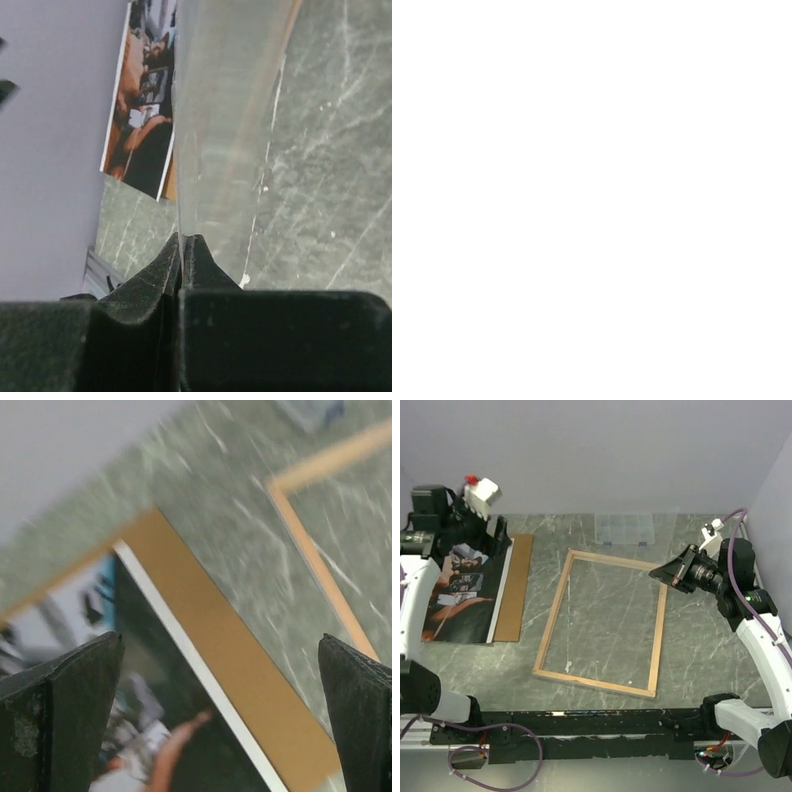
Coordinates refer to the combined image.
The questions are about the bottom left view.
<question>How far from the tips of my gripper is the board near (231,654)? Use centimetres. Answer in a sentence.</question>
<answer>I estimate 29.0 centimetres.</answer>
